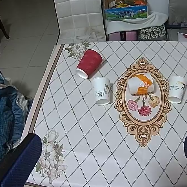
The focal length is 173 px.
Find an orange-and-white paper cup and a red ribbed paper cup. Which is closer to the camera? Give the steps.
Orange-and-white paper cup: pixel (141, 84), depth ≈ 67.8 cm
Red ribbed paper cup: pixel (89, 63), depth ≈ 75.2 cm
Comparison: 67.8 < 75.2
Closer: orange-and-white paper cup
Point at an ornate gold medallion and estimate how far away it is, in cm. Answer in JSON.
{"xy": [141, 114], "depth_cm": 67.3}
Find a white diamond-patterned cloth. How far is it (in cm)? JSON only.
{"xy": [139, 157], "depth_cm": 57.4}
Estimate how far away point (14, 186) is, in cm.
7.0
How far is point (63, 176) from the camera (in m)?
0.537
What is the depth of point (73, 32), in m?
1.536
